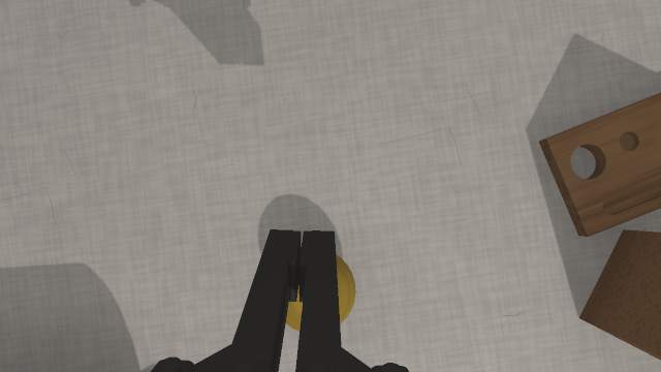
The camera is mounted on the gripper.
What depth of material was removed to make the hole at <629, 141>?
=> 0.4 centimeters
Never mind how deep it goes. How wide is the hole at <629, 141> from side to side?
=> 0.9 centimeters
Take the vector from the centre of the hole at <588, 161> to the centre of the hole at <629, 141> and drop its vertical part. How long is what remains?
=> 2.2 centimeters
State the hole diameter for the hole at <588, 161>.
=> 1.7 centimeters
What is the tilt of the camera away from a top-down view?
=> 3 degrees
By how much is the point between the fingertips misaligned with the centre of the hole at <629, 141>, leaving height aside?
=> 15.9 centimeters
